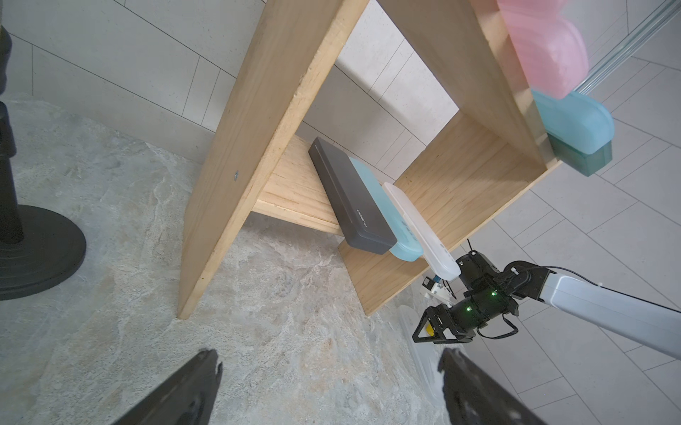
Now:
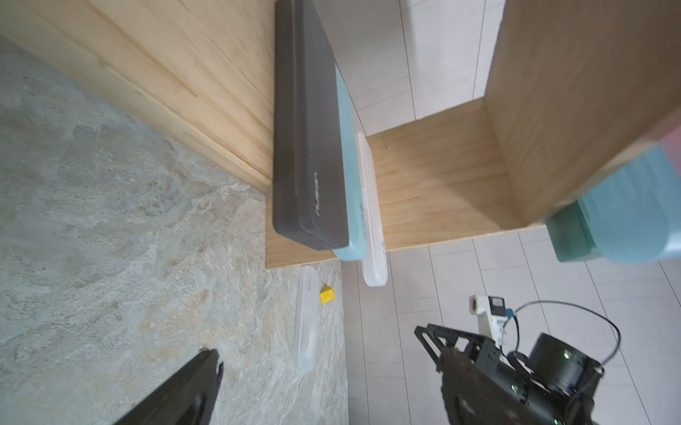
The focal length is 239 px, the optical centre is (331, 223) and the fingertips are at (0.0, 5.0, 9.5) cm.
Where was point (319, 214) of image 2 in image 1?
[367, 226]
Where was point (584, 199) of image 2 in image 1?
[547, 129]
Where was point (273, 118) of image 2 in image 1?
[328, 198]
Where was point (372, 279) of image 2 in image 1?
[442, 271]
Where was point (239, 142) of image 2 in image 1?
[319, 214]
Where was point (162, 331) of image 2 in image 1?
[313, 370]
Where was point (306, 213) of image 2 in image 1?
[360, 228]
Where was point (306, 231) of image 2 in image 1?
[365, 237]
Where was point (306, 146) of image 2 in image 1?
[348, 199]
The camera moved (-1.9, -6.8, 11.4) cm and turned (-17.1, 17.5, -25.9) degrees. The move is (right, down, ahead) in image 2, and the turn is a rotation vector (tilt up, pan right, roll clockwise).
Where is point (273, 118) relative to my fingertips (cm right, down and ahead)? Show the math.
Same point in image 1: (328, 198)
Lens distortion: small, but non-square pixels can throw off triangulation
Estimated depth ≈ 17.2 cm
Right of the camera ≈ -4.1 cm
Down from the camera ≈ -7.1 cm
Offset = (right, down, depth) − fingertips = (-4.1, -7.1, 17.2) − (0.0, 5.0, 9.5) = (-4.1, -12.1, 7.7) cm
Would closing now pinch that exact spot? no
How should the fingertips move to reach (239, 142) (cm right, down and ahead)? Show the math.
Same point in image 1: (319, 214)
Lens distortion: small, but non-square pixels can throw off triangulation
Estimated depth ≈ 13.7 cm
Right of the camera ≈ -5.2 cm
Down from the camera ≈ -4.3 cm
Offset = (right, down, depth) − fingertips = (-5.2, -4.3, 13.7) − (0.0, 5.0, 9.5) = (-5.2, -9.3, 4.2) cm
Would closing now pinch that exact spot? no
